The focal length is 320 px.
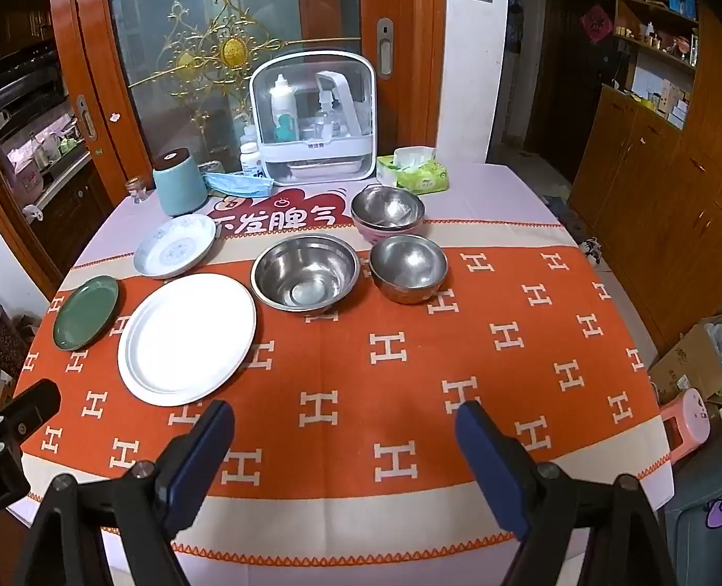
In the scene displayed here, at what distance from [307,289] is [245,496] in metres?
0.301

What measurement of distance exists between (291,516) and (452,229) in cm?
53.0

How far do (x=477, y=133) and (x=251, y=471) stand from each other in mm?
894

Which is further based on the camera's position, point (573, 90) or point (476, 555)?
point (573, 90)

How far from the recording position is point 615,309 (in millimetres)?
448

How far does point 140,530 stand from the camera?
0.045 metres

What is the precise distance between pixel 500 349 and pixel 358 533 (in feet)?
0.965

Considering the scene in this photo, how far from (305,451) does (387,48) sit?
81.4 cm

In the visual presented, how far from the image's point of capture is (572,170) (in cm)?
225.2

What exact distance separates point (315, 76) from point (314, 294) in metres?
0.472

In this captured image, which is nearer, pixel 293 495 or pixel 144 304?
pixel 293 495

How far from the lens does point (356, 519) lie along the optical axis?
26.4cm

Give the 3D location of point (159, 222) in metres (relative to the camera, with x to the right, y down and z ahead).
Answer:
(-0.466, -0.175, 0.623)

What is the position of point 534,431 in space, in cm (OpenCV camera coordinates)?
(21.6, 16.5, 32.2)

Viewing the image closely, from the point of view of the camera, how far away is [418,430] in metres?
0.332

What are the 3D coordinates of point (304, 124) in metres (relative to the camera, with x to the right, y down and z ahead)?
(-0.119, -0.371, 0.620)

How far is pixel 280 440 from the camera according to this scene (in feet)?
1.054

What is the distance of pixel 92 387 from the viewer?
343 mm

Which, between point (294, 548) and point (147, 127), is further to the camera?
point (147, 127)

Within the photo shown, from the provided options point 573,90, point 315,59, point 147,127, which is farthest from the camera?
point 573,90

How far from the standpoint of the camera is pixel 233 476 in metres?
0.288

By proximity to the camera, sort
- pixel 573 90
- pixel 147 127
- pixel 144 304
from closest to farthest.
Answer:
pixel 144 304 < pixel 147 127 < pixel 573 90

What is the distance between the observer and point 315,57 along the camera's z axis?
523 mm
